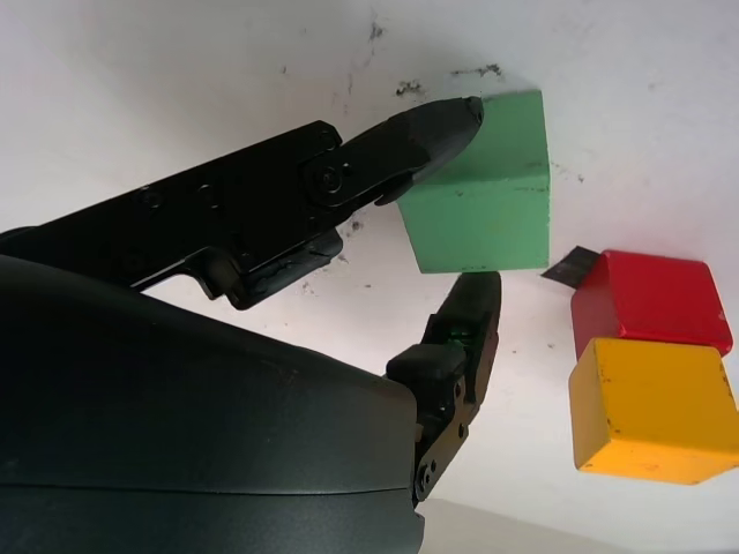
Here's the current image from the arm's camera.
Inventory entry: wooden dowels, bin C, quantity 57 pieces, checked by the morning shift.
Operator: What's the depth to the green block at (484, 189) in centimetres? Just the number.
Robot: 13.9
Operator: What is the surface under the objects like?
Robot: It is a pale, whitish surface with dark scuffs and marks.
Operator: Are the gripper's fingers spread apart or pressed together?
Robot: Spread apart
Operator: Does the spot at (555, 137) sit beyond the 8 cm mark from the camera?
Robot: Yes.
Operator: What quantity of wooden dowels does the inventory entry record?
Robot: 57 pieces
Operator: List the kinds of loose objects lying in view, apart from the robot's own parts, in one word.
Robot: Blocks
Operator: Is distance camera to the spot at (24, 50) smaller than 10 cm?
Robot: No.
